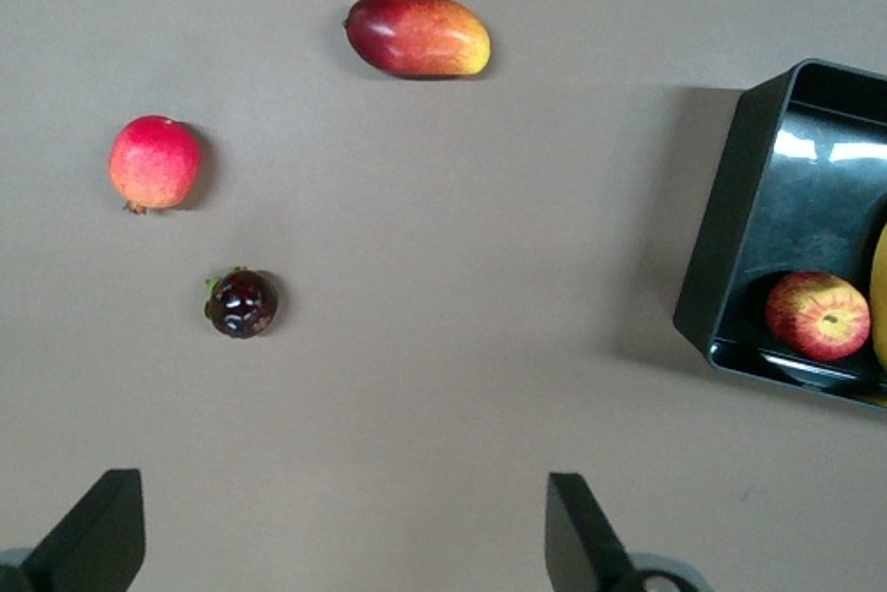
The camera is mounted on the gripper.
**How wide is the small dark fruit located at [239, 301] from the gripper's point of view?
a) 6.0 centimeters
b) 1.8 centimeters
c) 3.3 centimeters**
a

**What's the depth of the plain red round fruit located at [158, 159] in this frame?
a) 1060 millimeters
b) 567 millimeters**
b

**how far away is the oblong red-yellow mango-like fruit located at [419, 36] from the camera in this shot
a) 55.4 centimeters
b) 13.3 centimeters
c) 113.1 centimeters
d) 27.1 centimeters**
a

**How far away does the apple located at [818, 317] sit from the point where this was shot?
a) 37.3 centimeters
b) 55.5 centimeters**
b

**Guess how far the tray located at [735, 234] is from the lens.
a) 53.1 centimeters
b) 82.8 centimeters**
a

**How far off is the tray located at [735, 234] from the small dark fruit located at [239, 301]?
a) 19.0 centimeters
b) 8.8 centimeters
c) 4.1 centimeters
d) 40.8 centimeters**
d

